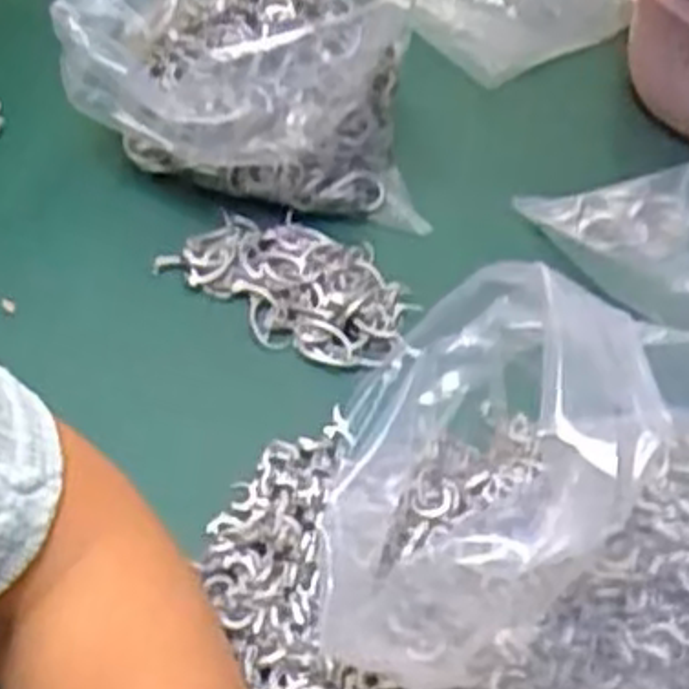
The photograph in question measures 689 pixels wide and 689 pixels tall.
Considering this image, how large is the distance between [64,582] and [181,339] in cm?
24.1

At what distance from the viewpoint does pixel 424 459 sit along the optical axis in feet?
1.555

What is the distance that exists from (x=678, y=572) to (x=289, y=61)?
0.305 meters

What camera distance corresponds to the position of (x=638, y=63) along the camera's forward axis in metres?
0.630

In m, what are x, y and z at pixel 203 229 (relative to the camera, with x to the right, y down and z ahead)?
(-0.068, -0.055, 0.558)

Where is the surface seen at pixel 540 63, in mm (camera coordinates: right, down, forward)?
(110, -159, 683)

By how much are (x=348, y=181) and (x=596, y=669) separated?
0.281 meters

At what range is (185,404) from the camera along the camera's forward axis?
0.541m

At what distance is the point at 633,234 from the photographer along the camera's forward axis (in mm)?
589

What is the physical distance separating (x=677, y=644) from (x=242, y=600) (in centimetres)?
15.1

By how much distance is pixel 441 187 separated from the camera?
670 millimetres

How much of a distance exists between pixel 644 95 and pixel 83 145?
0.304 meters

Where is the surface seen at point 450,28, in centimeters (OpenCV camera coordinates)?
(6.1, -18.3, 69.7)

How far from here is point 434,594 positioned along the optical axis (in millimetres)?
402

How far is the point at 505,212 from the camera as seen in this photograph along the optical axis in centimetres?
60.8

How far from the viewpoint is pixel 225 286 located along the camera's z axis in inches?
21.00

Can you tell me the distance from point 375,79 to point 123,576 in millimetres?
326

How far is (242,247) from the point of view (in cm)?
54.4
